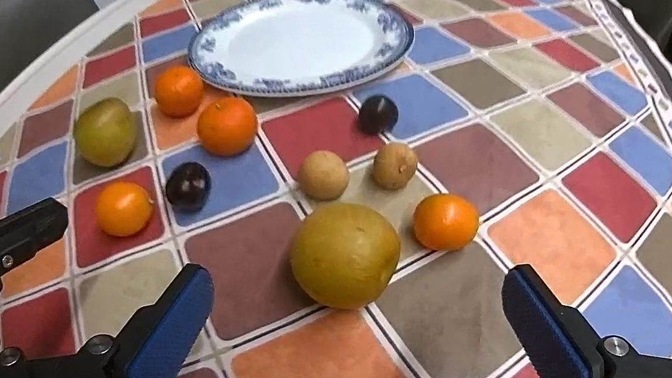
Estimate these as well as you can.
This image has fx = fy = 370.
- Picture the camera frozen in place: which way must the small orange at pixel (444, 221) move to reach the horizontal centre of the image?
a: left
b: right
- a
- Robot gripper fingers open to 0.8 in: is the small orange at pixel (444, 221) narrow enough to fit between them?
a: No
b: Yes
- a
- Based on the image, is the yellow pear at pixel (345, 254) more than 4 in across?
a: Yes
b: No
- b
